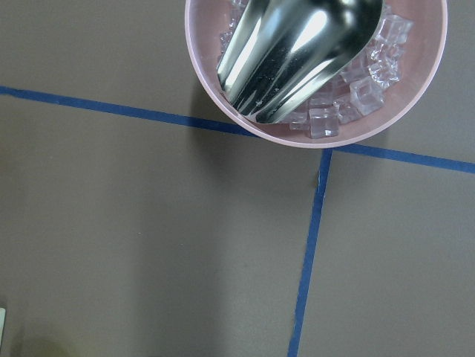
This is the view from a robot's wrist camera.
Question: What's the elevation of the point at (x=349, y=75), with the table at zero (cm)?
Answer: 4.9 cm

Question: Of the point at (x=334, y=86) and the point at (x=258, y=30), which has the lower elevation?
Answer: the point at (x=334, y=86)

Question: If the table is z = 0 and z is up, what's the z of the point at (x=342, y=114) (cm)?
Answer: 4.5 cm

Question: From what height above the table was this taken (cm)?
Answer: 36.2 cm

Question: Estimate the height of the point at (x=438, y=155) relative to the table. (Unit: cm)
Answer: 0.0 cm

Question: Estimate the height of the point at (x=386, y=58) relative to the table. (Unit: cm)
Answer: 5.0 cm

